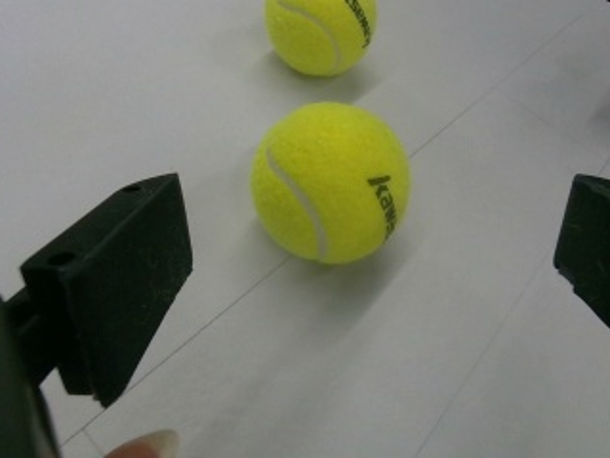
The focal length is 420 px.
Operator: From this vantage point, how far off is the tennis ball at 330,163?
Options: 2 inches | 6 inches | 3 inches | 9 inches
Robot: 6 inches
